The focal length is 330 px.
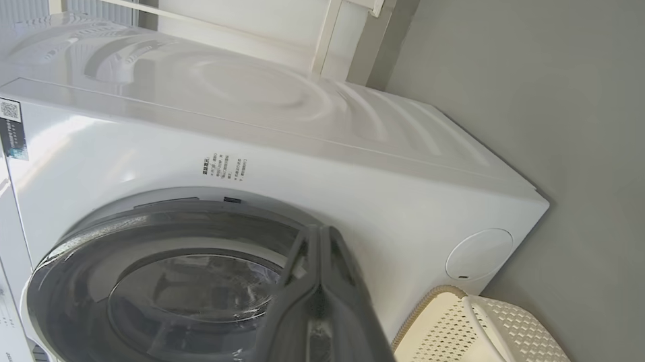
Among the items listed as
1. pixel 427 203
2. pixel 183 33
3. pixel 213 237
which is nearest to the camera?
pixel 213 237

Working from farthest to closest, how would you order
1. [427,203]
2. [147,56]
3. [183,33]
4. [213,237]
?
[183,33] → [147,56] → [427,203] → [213,237]

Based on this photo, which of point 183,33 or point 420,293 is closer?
point 420,293

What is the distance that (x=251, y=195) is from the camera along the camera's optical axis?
0.367m

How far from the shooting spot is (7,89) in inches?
11.62

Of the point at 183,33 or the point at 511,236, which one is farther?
the point at 183,33

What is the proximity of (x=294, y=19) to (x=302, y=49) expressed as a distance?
9.4 centimetres

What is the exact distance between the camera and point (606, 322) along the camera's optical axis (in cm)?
37.6

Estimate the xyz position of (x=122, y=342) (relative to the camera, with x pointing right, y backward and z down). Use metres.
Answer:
(-0.302, -0.477, 0.246)

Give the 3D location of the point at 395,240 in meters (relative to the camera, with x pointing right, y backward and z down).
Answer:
(0.100, -0.443, 0.081)

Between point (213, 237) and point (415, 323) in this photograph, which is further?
point (415, 323)

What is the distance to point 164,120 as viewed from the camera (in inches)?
13.00

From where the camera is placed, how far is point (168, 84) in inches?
15.93

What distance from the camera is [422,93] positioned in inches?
33.77

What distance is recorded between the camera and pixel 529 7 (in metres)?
0.558

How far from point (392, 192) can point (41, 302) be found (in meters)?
0.431

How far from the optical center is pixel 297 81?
581 millimetres

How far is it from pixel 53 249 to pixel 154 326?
23.7cm

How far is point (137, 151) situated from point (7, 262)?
0.246 metres

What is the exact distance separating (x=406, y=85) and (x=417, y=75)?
57mm

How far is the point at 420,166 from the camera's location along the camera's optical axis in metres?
0.414

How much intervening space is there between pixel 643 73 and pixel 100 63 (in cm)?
65.8

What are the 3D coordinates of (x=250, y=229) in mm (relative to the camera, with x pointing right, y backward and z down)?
(-76, -350, 53)
